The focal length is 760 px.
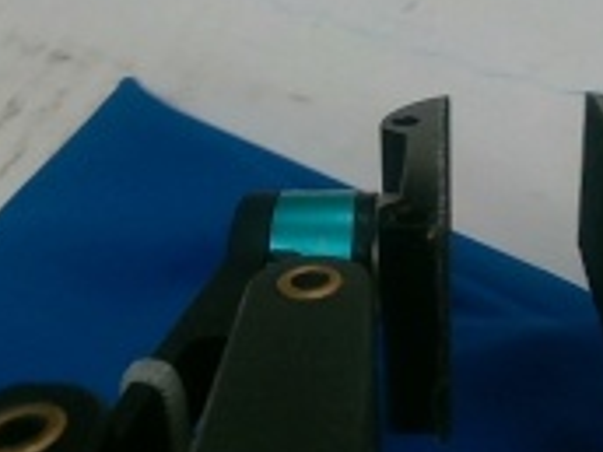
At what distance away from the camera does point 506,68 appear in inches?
7.08

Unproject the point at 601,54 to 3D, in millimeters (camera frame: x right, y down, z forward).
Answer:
(73, -42, 173)

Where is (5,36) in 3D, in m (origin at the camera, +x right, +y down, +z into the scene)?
(-0.086, -0.057, 0.240)

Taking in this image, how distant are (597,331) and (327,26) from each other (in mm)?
110

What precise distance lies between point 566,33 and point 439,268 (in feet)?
0.402

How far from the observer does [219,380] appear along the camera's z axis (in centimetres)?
6.5

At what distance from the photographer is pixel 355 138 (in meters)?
0.184

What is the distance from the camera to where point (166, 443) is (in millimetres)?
72

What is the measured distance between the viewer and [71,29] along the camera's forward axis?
23.3cm

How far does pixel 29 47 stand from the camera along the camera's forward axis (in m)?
0.235

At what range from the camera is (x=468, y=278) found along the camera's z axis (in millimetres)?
152

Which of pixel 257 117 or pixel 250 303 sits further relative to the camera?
pixel 257 117

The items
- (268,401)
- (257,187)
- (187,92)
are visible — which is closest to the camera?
(268,401)

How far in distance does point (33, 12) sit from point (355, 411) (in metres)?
0.216

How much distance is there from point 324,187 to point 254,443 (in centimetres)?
12.0

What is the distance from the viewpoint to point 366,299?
0.235 feet

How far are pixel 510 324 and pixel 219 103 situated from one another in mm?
98

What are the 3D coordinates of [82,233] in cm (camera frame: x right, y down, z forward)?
(-4.9, 0.1, 18.9)

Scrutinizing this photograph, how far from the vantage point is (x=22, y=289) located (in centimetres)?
18.7

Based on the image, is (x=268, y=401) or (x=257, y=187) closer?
(x=268, y=401)

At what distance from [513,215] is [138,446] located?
111 mm

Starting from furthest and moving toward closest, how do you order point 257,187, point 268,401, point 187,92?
point 187,92, point 257,187, point 268,401
